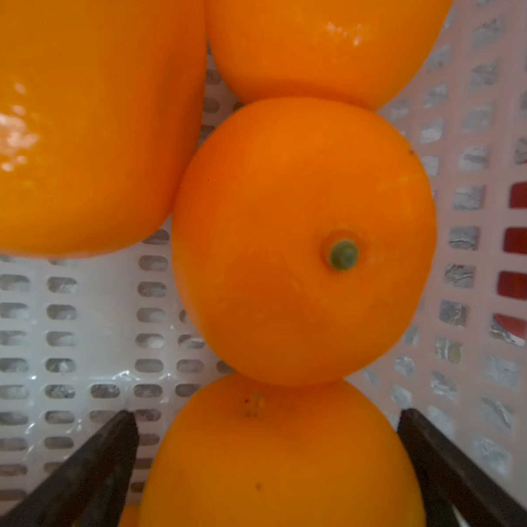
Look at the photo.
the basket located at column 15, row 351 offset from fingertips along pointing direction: 1.9 cm
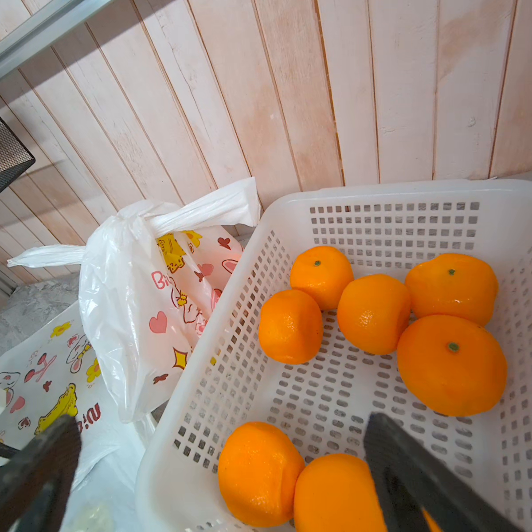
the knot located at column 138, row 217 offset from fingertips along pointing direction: 26.7 cm
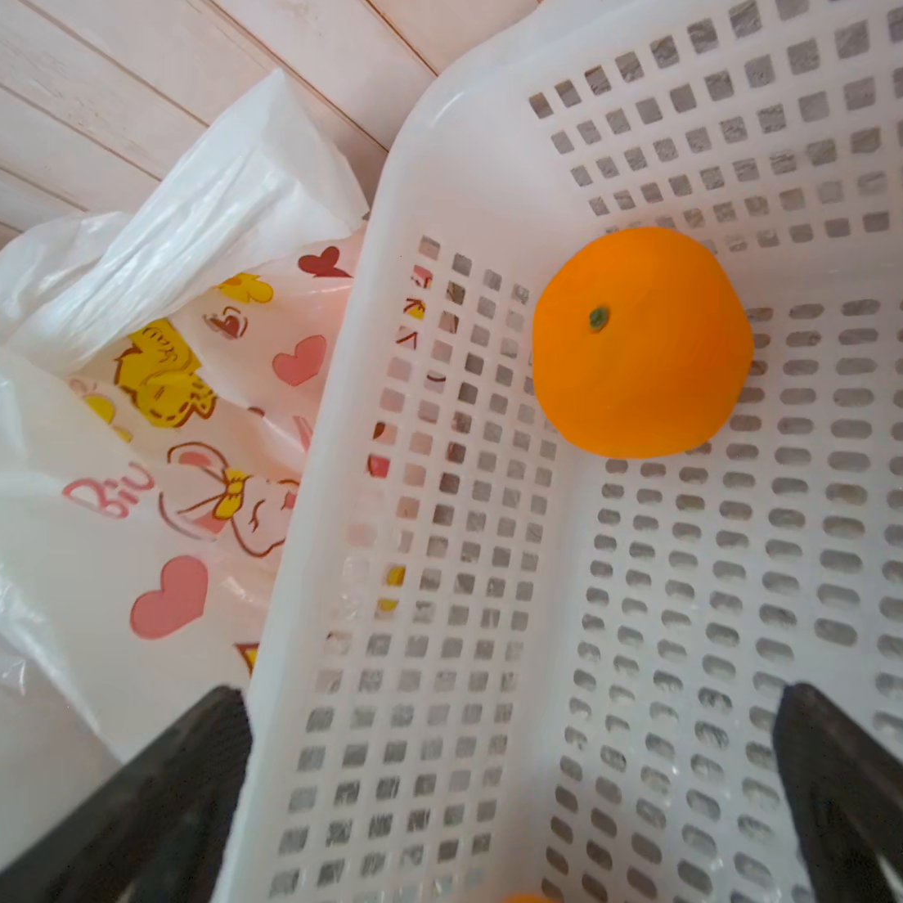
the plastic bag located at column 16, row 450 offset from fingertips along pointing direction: 9.2 cm
